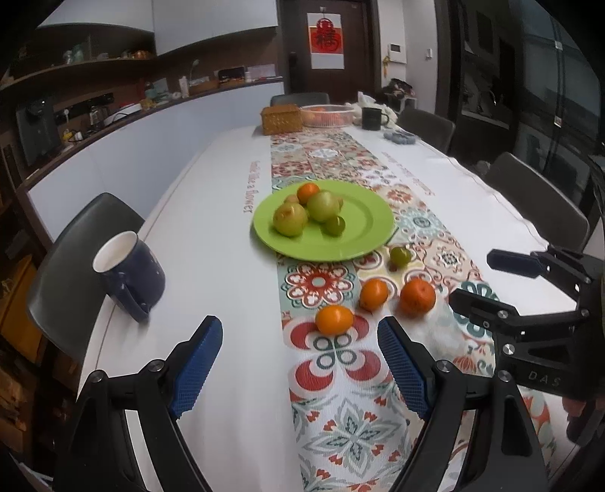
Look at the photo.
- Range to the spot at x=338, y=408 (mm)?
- 175 mm
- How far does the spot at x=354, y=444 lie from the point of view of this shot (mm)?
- 148 mm
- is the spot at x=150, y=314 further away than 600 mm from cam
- No
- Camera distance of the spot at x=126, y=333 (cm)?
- 23.8 cm
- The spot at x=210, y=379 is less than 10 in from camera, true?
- Yes
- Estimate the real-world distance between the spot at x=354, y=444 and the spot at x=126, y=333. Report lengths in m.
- 0.302 m
